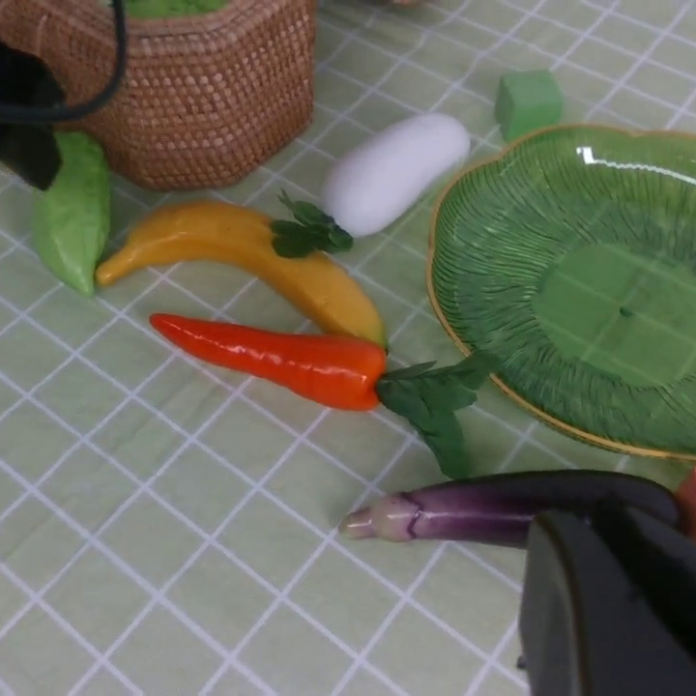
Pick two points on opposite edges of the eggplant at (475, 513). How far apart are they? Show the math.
Actual span ≈ 16.3 cm
Edges: (340, 525), (674, 496)
Span in the image = √((674 - 340)² + (525 - 496)²) = 335 px
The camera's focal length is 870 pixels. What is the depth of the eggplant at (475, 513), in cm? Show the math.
Depth = focal length × actual span / span in the image = 870 × 16.3 / 335 = 42.3 cm
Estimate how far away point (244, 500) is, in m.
0.478
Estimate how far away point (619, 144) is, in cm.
57.3
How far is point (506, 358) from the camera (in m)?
0.520
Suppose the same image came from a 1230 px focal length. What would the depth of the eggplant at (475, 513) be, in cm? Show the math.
Depth = focal length × actual span / span in the image = 1230 × 16.3 / 335 = 59.8 cm
